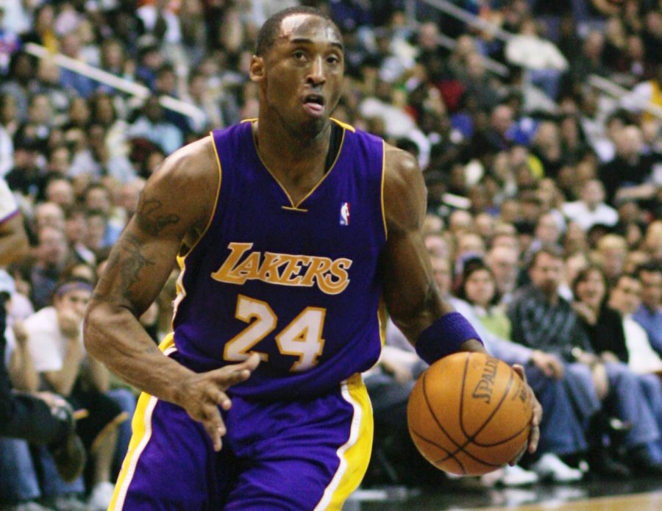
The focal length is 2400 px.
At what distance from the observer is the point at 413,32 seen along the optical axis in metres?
31.2

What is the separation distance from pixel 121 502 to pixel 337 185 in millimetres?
1135

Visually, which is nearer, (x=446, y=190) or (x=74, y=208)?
(x=74, y=208)

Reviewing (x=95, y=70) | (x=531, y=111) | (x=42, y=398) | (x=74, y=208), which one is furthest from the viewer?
(x=531, y=111)

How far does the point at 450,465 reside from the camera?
23.0 ft

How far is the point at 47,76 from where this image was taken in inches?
832

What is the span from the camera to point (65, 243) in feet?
49.2

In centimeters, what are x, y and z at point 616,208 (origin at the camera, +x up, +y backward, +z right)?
(50, -2525, 301)

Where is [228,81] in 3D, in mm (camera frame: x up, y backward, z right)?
(1741, -24047, -1029)

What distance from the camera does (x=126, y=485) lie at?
20.2 ft

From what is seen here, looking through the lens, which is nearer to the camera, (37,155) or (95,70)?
(37,155)

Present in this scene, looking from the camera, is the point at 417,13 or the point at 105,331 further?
the point at 417,13

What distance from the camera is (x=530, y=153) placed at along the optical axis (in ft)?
87.1

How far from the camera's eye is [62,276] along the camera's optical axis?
13312 millimetres

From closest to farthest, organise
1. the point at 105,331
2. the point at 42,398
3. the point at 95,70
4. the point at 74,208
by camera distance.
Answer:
the point at 105,331, the point at 42,398, the point at 74,208, the point at 95,70

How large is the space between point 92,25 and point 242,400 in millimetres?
17478

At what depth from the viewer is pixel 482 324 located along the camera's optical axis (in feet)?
51.8

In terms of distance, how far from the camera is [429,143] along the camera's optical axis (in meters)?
25.8

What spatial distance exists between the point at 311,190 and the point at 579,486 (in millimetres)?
8489

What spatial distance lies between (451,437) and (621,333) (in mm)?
10598

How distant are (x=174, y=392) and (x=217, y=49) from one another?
790 inches

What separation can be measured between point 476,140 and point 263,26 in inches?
749

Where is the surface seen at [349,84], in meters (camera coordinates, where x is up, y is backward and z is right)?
(1.85, -25.97, 0.20)
